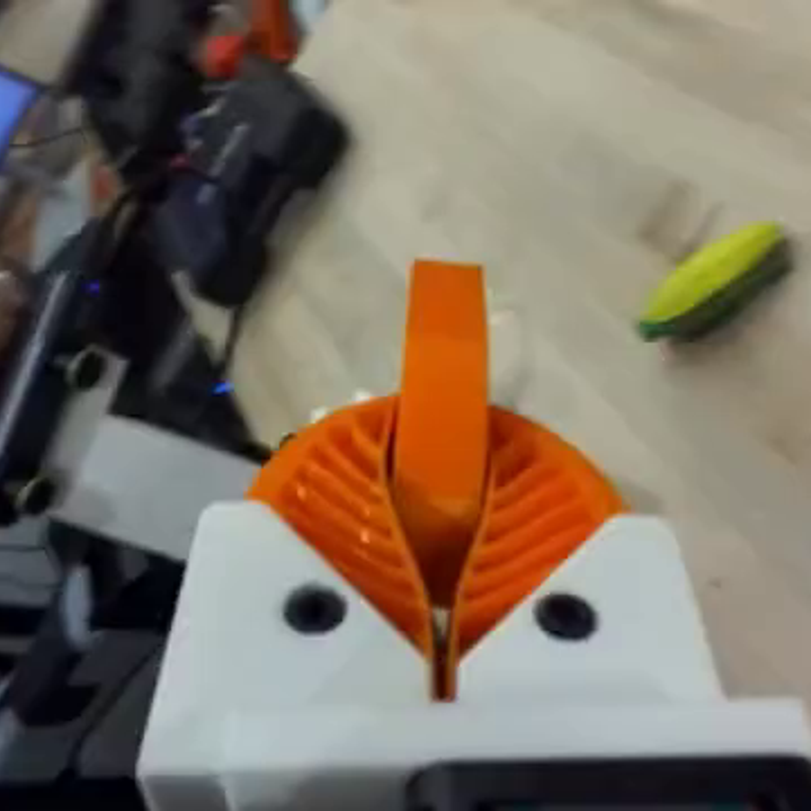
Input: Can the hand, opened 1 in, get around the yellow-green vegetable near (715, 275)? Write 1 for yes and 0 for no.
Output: 0
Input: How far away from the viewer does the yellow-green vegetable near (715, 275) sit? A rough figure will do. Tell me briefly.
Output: The yellow-green vegetable near (715, 275) sits 46 cm from the camera.
